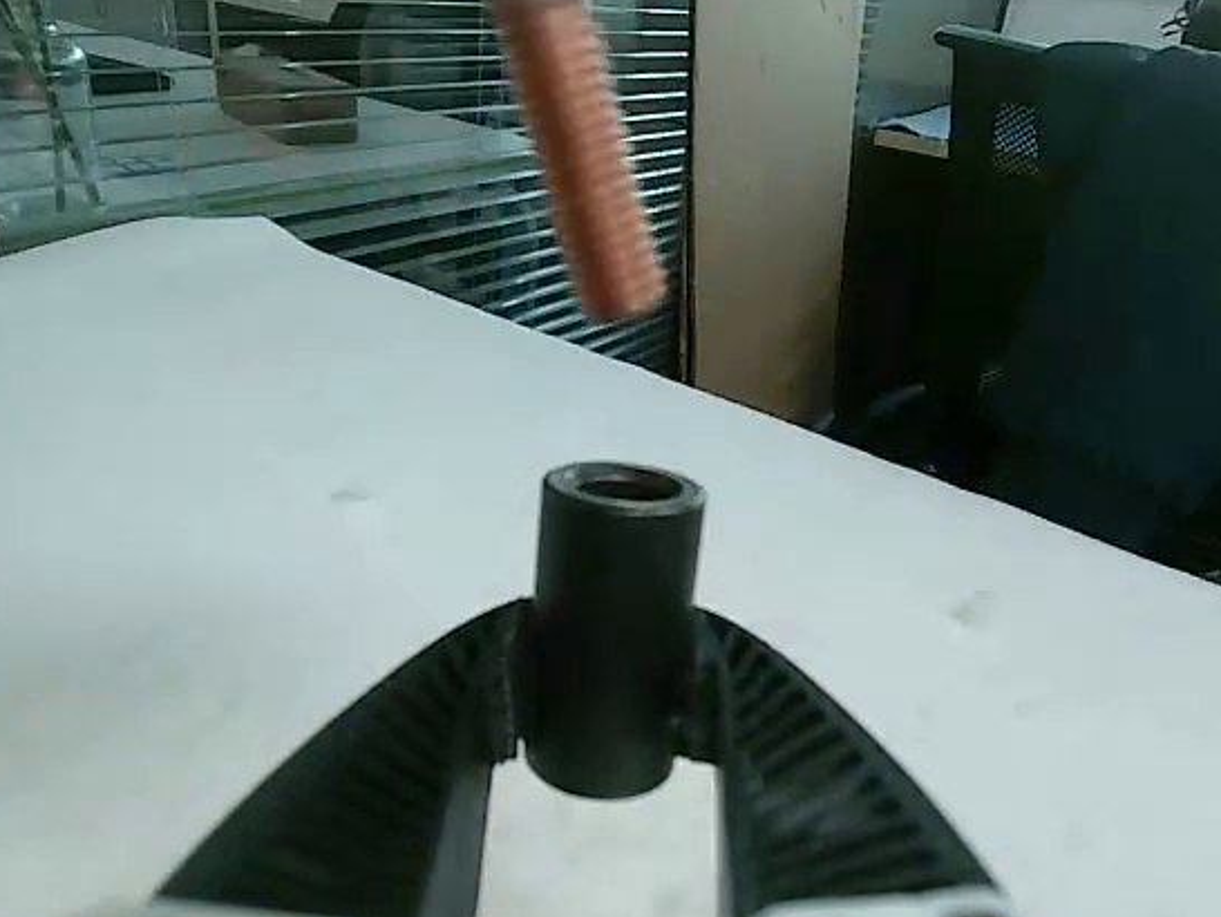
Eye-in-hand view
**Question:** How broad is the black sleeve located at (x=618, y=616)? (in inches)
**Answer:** 0.9

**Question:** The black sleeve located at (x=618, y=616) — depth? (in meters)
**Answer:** 0.118

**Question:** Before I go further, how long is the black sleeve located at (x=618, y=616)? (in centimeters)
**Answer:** 4.1

